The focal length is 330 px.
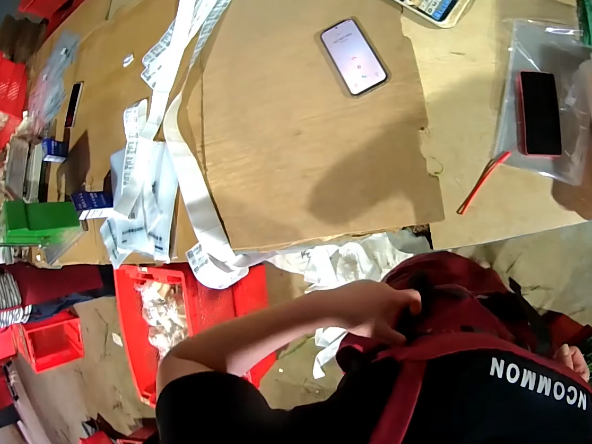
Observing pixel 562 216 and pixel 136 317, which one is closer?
pixel 562 216

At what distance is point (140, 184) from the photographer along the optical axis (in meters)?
0.782

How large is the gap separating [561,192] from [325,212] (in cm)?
45.6

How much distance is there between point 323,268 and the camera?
122.8 centimetres

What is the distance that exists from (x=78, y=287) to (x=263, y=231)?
140.0 cm

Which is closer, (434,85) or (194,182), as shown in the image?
(434,85)

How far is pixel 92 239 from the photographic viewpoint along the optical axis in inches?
35.72

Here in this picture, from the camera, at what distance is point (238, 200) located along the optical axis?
0.690m

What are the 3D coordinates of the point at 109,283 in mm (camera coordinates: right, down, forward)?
(-969, 327, 1460)

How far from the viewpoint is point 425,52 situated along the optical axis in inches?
20.41

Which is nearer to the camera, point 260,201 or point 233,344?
point 233,344

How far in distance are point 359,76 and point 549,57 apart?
1.256 feet

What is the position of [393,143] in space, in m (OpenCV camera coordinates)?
(0.173, -0.141, 0.555)

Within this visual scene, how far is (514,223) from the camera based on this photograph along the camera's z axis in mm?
489

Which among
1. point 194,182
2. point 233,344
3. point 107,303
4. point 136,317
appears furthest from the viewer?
point 107,303

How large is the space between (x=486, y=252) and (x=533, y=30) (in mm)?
1088

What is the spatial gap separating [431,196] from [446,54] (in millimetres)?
275

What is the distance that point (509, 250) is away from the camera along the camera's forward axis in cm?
121.7

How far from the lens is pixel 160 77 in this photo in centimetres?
75.7

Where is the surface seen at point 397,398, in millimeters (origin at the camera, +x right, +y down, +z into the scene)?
(63, 123, 193)

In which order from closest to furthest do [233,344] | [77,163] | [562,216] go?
1. [233,344]
2. [562,216]
3. [77,163]

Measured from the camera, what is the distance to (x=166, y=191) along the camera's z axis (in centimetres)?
74.2

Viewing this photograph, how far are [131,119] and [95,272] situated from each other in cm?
103.2
